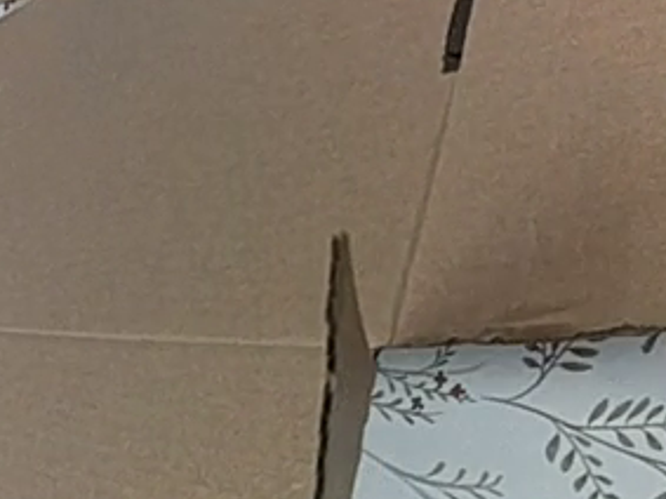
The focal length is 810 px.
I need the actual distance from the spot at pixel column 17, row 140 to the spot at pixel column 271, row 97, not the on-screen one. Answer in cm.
14.5 cm
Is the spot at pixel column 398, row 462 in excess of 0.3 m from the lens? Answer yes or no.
no
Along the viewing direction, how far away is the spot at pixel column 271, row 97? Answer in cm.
23.4 cm
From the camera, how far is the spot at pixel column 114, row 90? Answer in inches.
11.3 in
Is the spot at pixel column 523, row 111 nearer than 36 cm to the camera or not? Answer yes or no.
yes
